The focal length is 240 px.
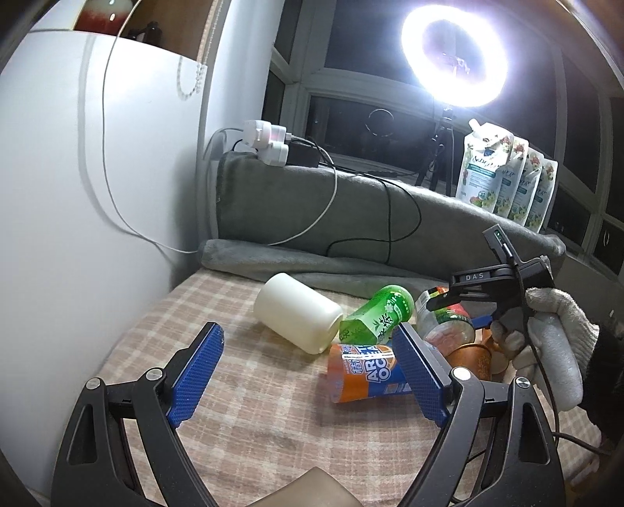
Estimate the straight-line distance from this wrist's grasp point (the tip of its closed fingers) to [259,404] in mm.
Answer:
148

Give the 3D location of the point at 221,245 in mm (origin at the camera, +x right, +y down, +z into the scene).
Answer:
(-154, -26, 411)

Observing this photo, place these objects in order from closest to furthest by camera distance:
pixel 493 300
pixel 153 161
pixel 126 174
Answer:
pixel 493 300
pixel 126 174
pixel 153 161

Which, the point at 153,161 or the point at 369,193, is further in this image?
the point at 369,193

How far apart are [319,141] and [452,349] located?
110.0 cm

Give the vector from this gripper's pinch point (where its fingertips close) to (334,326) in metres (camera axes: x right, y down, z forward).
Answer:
(0.031, 0.042, 0.137)

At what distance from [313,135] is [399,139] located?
1.415ft

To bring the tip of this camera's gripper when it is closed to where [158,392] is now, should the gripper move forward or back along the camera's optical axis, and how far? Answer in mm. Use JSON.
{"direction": "back", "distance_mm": 69}

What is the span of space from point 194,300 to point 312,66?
1123mm

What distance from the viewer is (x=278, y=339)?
30.2 centimetres

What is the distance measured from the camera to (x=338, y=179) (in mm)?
386

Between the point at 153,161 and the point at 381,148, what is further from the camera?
the point at 381,148

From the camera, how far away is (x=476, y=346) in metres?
0.230

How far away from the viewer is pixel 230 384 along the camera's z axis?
0.742 ft

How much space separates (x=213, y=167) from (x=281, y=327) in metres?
0.323

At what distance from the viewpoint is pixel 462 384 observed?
6.1 centimetres

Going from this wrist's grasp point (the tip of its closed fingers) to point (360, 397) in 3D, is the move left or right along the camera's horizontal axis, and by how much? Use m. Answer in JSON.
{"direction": "right", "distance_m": 0.052}

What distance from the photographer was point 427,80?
347mm

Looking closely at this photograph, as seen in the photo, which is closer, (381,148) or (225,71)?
(225,71)

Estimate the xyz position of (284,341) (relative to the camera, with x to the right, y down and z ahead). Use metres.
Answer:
(-0.030, 0.107, 0.301)

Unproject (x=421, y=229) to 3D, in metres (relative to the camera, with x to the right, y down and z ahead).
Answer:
(0.201, -0.054, 0.391)

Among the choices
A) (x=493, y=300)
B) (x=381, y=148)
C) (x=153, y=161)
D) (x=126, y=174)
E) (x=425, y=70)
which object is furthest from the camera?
(x=381, y=148)

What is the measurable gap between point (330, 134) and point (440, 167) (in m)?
0.792

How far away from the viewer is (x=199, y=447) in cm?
15.2

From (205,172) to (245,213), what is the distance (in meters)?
0.118

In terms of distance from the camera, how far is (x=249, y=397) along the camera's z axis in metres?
0.215

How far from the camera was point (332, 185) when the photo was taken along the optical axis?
389 millimetres
